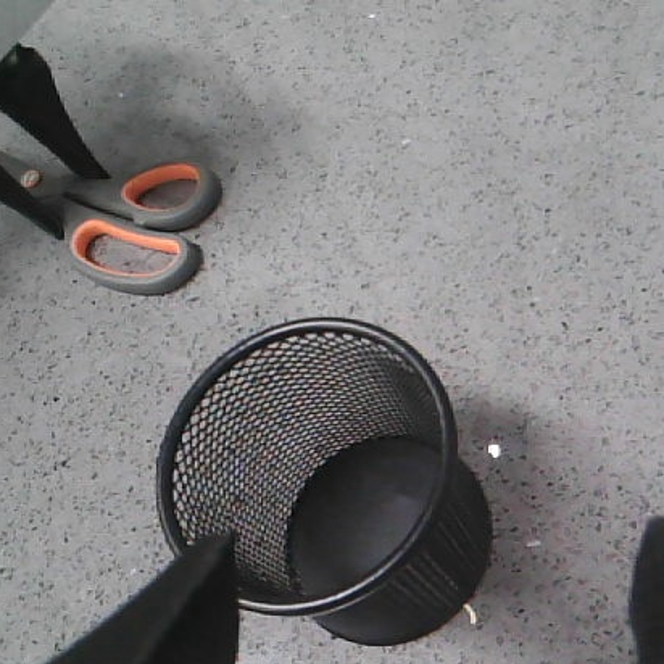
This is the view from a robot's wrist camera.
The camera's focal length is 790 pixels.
Determine the left-right offset of the scissors @ [97, 210] from the fingertips. Use m. Digits only. Positive means right.
=> -0.173
The scissors @ [97, 210]: how far in front of the fingers, along the direction the hand points? Use m. Digits only.
=> 0.320
Need the vertical delta between the gripper's pointing axis and the scissors @ [97, 210] in tool coordinates. Use m. Digits only. Use signs: + is down.
=> -0.004
